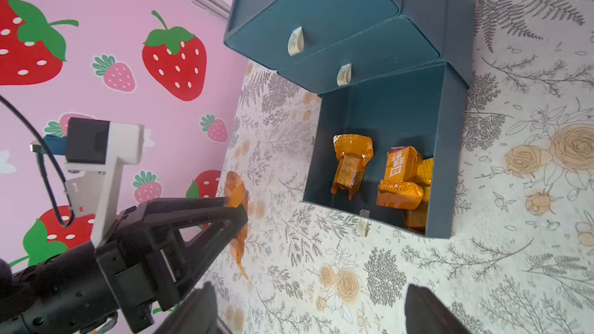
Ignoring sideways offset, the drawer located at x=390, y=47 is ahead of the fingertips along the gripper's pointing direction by 0.218 meters.
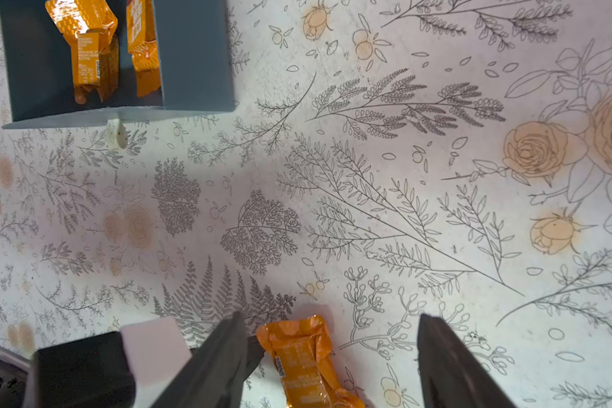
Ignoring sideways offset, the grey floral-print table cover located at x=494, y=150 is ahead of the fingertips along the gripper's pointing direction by 0.089 meters.
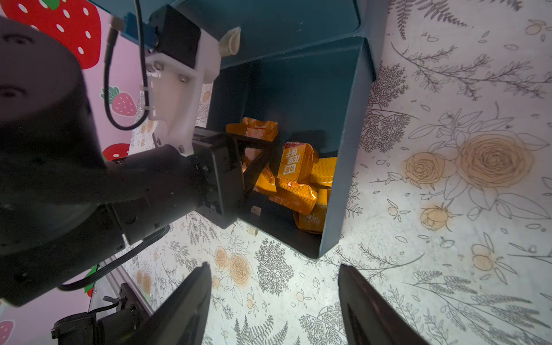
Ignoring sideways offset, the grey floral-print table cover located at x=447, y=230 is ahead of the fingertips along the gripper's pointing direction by 0.059 meters.
